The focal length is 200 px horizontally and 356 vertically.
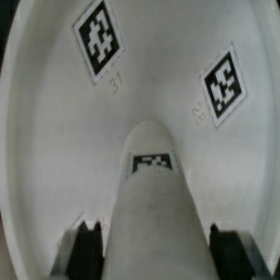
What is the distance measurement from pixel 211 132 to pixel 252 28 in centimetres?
4.9

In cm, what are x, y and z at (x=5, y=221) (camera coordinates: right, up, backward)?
(-9.2, -3.2, -13.8)

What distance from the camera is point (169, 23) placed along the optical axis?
13.7 centimetres

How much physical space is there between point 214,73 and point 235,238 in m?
0.079

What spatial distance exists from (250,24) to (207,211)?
0.083 m

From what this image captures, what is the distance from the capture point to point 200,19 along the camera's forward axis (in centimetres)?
13.7

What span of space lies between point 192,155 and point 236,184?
1.47 inches

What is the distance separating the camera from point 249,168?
0.499 ft

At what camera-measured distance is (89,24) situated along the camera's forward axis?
5.33 inches

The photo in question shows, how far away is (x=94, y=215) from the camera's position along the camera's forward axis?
15.4 centimetres

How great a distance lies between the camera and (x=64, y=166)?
0.485 feet

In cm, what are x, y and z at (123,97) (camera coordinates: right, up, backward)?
(-1.2, 1.7, -14.3)

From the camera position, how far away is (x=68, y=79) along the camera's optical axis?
0.458 ft

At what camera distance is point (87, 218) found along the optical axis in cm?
15.4

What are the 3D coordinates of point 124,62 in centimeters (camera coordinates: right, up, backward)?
(-1.1, 3.1, -14.0)

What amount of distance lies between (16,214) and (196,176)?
13.2cm

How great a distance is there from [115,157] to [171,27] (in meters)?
0.066

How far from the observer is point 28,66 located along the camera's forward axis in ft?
0.441
